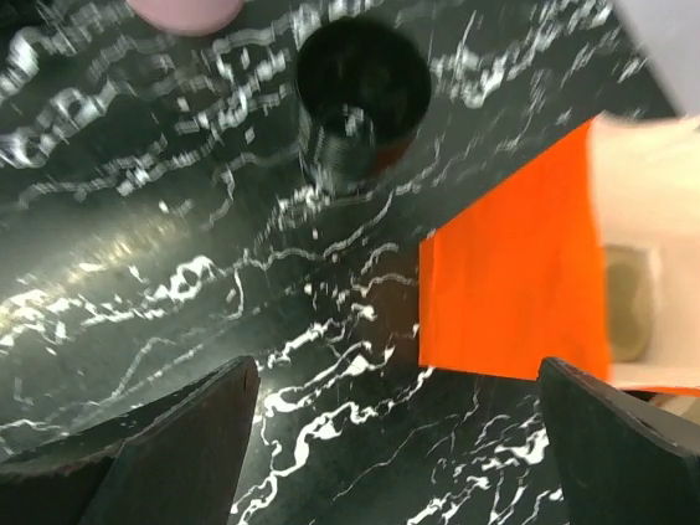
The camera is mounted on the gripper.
tool tip to the pink cup at x=183, y=17, distance please
I need it in centimetres. Return JSON. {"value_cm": 40.5}
how much further does the gripper need to advance to be level with the lidless black cup at x=363, y=77
I need it in centimetres. Return JSON. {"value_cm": 26.7}
Should you shift left or right to be lined up with the lidless black cup at x=363, y=77? Return JSON. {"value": "left"}
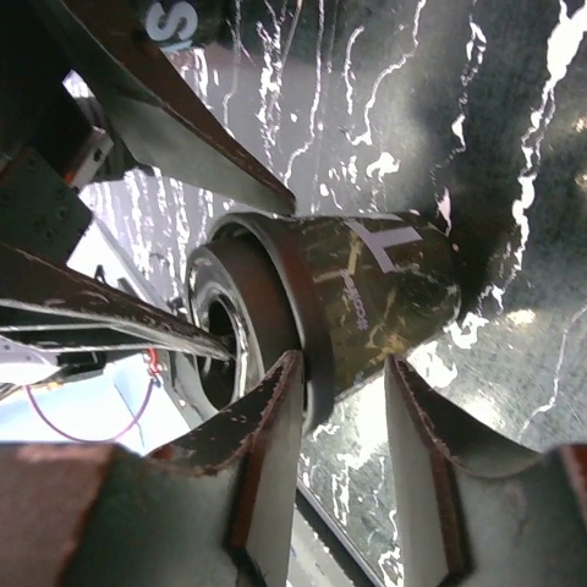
tool tip to the lidless black cup at x=367, y=284, distance please
I need it in centimetres. Return JSON. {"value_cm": 3.2}
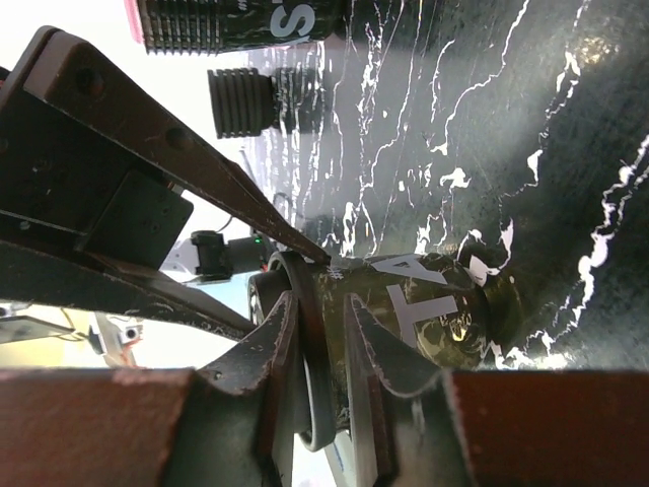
tool tip to the lidless black cup at x=169, y=25, distance please
I need it in centimetres. Return JSON. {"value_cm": 20.8}
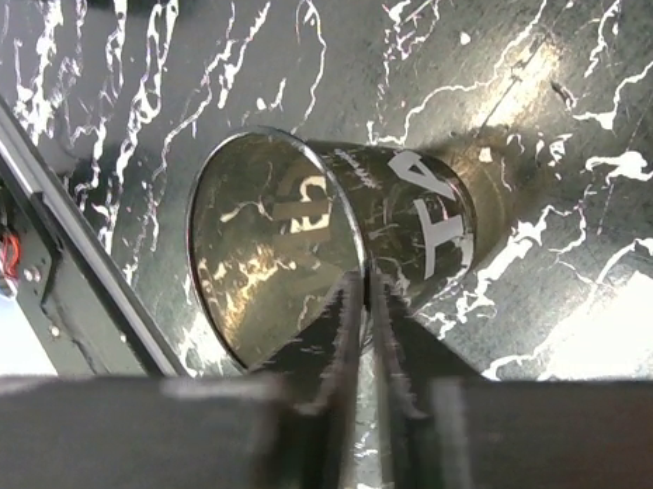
tool tip to the lidless black cup at x=289, y=212, distance please
I need it in centimetres. Return JSON. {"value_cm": 7.2}
